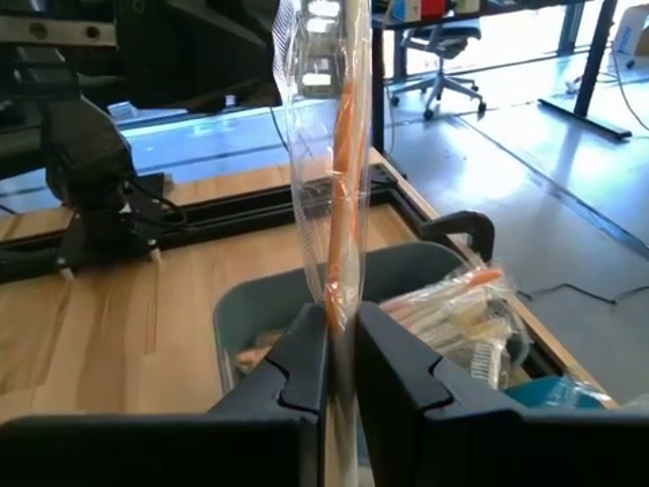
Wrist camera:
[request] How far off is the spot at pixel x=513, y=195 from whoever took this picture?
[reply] Around 221.6 cm.
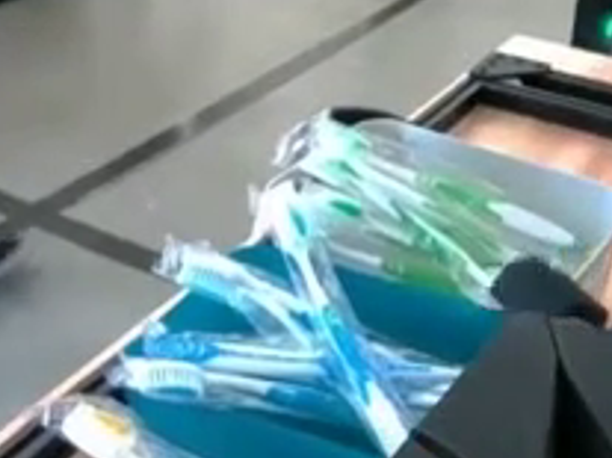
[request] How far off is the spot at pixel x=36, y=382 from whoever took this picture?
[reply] Around 187.8 cm.
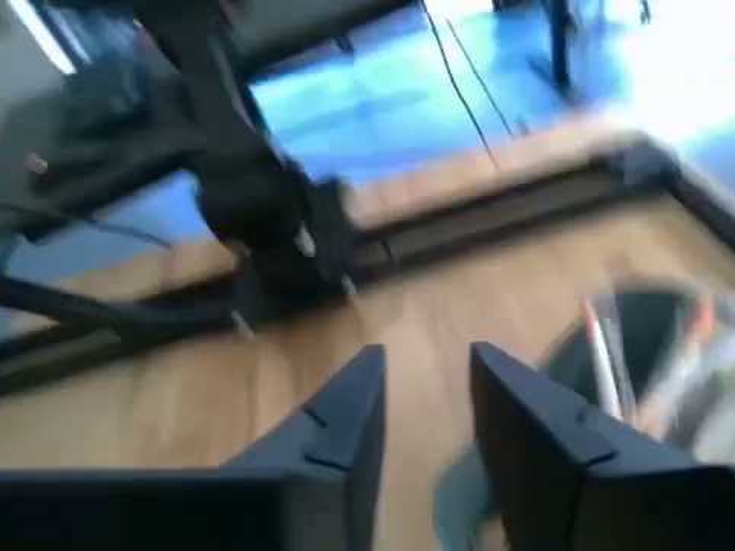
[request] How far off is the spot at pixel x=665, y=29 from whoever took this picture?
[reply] Around 240.8 cm.
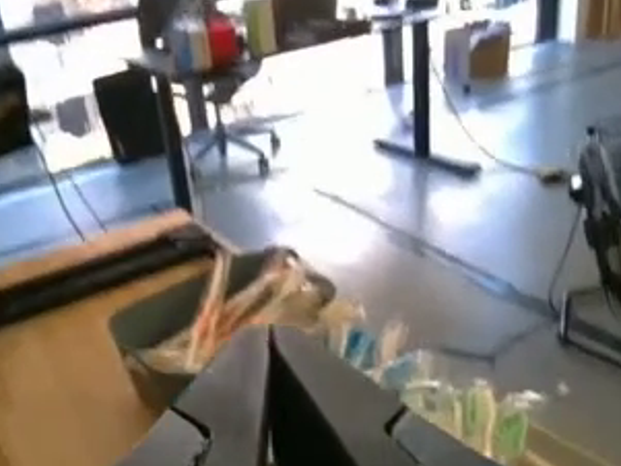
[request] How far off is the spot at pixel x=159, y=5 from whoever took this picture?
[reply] Around 319.0 cm.
